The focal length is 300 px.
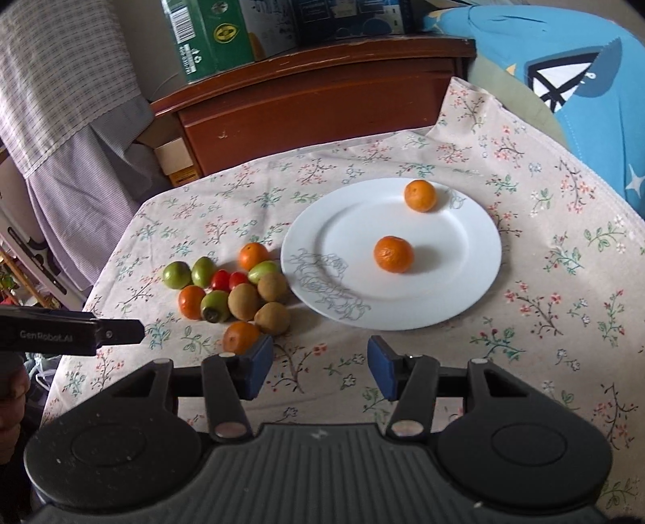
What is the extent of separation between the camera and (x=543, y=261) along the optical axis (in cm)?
22.3

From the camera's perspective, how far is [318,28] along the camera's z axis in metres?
0.49

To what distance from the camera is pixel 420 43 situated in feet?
1.00

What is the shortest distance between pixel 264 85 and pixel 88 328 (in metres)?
0.38

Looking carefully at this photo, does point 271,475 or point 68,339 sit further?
point 68,339

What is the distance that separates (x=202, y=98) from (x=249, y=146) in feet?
0.37

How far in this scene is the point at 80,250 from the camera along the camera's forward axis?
55.5 cm

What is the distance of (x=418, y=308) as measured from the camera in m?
0.21

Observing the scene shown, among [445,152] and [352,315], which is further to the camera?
[445,152]

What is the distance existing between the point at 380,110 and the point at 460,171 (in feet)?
0.52

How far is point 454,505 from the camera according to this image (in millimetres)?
34

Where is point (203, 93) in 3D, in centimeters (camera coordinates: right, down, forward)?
(-16.8, -25.9, 35.9)

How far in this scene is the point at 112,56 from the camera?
0.43 m

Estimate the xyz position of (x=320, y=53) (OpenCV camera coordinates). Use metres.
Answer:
(0.003, -0.291, 0.324)

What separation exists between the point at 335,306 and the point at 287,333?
1.78 inches

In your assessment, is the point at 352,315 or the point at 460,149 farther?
the point at 460,149

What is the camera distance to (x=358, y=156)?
16.57 inches
